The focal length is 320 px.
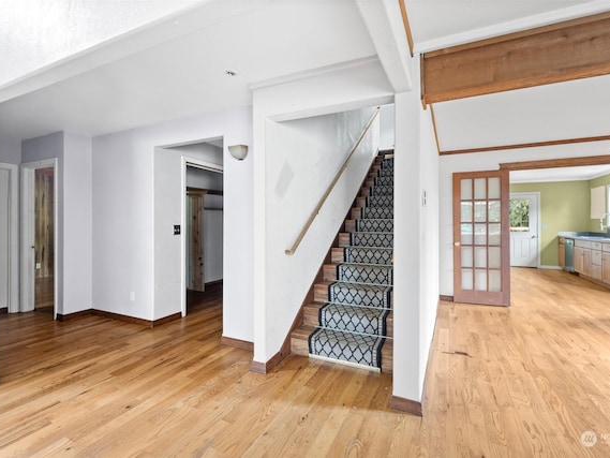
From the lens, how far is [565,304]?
15.0ft

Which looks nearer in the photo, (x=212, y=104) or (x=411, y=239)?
(x=411, y=239)

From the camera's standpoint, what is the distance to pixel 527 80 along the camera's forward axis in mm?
1845

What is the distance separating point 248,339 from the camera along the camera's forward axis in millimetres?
3152

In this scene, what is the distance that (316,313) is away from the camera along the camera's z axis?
317 centimetres

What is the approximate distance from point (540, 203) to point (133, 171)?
29.2ft

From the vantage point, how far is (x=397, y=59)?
165 cm

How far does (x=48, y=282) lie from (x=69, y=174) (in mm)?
2828

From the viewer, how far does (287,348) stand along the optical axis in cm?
298

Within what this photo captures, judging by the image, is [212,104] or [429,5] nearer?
[429,5]

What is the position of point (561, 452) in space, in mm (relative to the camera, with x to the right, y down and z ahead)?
(1397, 1213, 1666)

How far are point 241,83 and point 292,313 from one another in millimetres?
2107

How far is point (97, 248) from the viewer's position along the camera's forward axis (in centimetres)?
432

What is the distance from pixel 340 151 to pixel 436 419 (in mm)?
3167

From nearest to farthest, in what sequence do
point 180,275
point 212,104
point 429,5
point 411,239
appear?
1. point 429,5
2. point 411,239
3. point 212,104
4. point 180,275

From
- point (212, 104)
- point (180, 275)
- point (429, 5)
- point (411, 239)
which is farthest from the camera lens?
point (180, 275)

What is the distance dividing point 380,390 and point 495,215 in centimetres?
353

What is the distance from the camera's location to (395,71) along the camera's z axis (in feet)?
5.90

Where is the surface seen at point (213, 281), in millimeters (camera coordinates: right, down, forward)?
(-1767, 1027, 6261)

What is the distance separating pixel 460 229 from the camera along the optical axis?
4788 mm

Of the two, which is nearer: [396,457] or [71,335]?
[396,457]

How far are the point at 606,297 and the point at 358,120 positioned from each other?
16.0ft

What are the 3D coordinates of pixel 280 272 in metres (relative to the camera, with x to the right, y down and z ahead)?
(-0.21, 0.39, 2.82)
